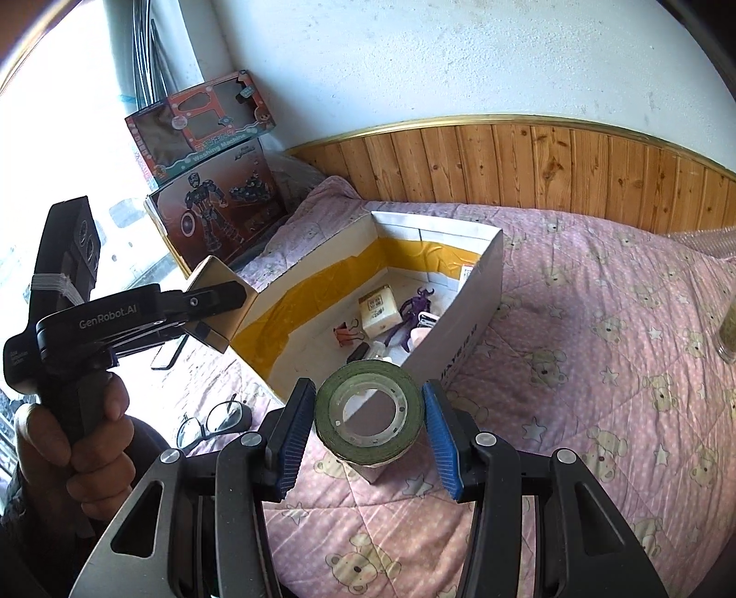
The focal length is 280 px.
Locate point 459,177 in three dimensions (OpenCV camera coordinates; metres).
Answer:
(0.229, -0.336, 0.626)

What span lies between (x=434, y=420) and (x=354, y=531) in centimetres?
20.5

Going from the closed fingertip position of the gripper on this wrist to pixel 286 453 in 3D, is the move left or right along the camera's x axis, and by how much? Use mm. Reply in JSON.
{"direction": "left", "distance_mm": 26}

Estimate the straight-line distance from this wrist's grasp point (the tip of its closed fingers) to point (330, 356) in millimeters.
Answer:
273

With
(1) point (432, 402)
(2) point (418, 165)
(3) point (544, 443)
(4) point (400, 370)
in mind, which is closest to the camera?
(1) point (432, 402)

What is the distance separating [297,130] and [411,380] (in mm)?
958

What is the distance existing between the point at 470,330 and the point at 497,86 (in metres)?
0.545

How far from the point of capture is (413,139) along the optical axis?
24.38 inches

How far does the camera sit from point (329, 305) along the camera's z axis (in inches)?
17.15

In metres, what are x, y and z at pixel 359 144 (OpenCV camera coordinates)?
(-0.023, -0.481, 0.712)

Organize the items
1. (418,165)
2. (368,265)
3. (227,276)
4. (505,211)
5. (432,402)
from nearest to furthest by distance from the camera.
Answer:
(432,402) < (227,276) < (368,265) < (505,211) < (418,165)

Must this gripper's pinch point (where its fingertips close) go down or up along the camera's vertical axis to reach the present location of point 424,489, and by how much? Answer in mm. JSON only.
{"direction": "down", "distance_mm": 133}

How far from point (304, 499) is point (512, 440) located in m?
0.223

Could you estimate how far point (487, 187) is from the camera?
23.69 inches

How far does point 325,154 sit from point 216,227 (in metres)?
0.411

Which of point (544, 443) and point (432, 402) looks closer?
point (432, 402)

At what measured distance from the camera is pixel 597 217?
0.464 meters

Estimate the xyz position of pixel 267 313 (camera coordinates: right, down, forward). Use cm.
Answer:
(-13.1, 0.3, 35.4)

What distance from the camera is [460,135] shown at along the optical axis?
1.795ft

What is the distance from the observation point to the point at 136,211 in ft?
9.237

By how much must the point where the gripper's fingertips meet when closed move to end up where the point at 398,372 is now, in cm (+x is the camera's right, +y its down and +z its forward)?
(1.2, -0.9, -0.4)

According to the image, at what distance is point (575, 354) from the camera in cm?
28.0

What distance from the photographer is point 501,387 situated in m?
0.287

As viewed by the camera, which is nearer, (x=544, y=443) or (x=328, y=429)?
(x=328, y=429)

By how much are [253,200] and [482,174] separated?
0.710m

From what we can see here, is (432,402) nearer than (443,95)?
Yes

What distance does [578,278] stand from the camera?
36.6 centimetres
